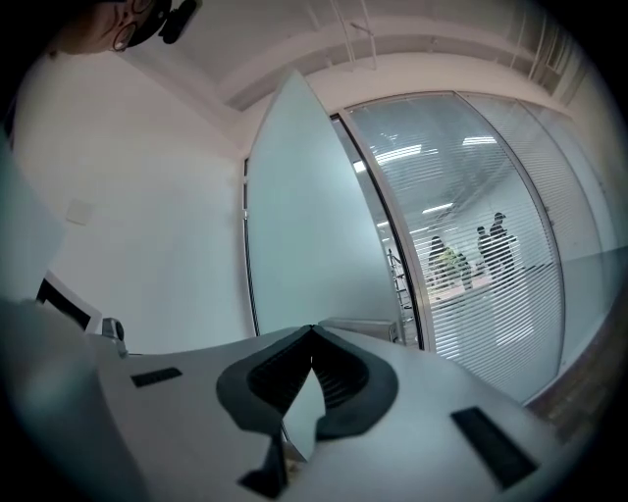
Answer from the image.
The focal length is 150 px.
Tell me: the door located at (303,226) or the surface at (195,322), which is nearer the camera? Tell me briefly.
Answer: The door located at (303,226), I think.
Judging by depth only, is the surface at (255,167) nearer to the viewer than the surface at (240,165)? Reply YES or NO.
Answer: YES.
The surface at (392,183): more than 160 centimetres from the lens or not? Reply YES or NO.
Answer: NO.
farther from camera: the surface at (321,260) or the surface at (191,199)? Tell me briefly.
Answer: That's the surface at (191,199).
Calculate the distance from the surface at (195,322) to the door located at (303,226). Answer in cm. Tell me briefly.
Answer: I'd say 69 centimetres.
